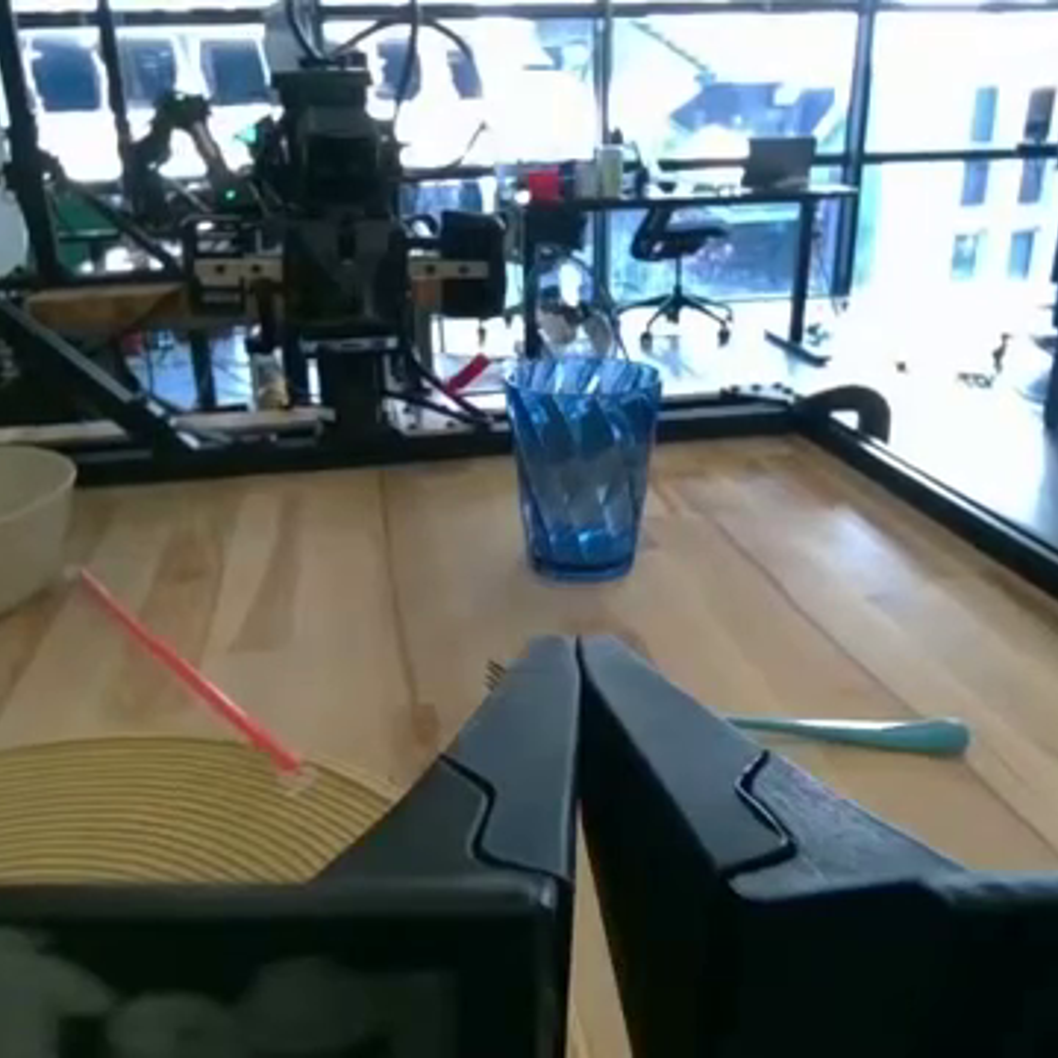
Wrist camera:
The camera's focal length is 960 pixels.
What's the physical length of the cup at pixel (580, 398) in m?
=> Around 0.131 m long.
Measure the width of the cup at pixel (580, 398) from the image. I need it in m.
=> Something like 0.071 m.
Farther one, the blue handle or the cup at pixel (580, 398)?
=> The farther one is the cup.
